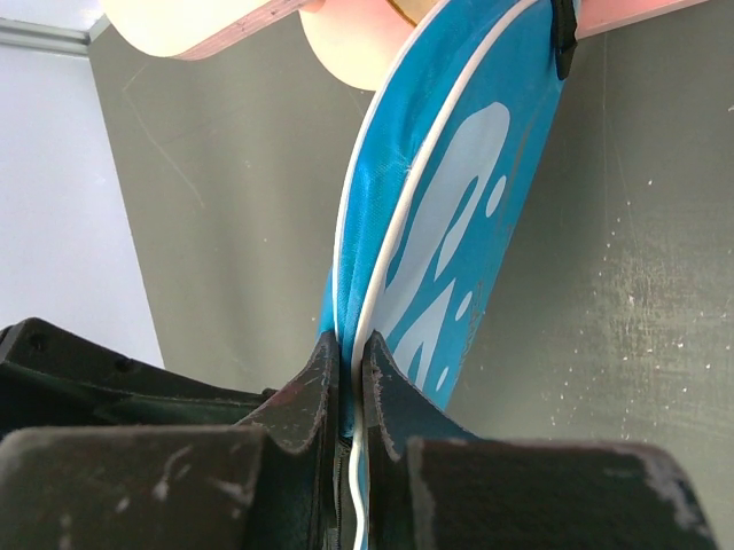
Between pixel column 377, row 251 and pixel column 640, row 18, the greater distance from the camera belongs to pixel column 640, row 18.
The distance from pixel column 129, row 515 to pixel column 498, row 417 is 37.5 centimeters.
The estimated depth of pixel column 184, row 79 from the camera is 54.3 centimeters.
